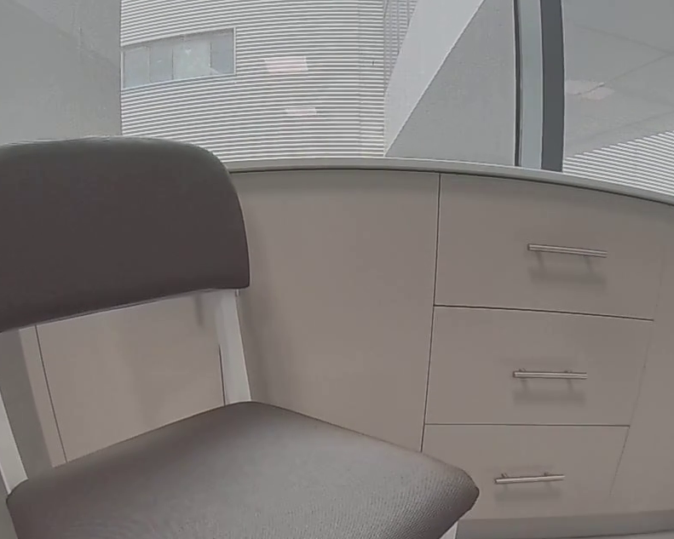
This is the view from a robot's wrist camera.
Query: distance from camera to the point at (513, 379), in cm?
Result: Around 77.4 cm.
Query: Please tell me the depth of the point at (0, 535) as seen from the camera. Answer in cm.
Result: I'd say 57.2 cm.
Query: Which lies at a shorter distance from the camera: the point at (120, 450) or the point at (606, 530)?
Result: The point at (120, 450) is closer to the camera.
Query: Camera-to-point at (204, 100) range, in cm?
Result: Somewhere near 126.3 cm.
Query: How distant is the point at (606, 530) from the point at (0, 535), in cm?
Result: Estimated: 136.6 cm.
